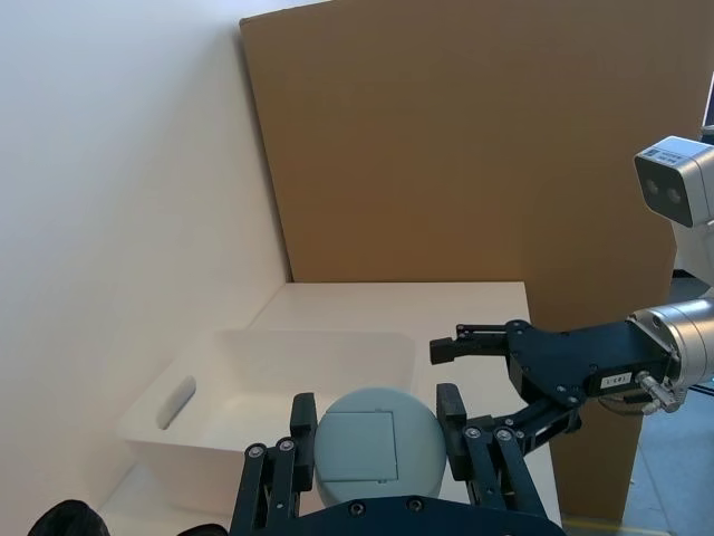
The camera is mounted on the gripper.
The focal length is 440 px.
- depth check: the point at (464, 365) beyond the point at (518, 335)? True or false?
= true
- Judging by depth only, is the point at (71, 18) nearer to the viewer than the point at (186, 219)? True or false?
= true
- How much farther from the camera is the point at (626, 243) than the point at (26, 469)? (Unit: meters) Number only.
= 0.333
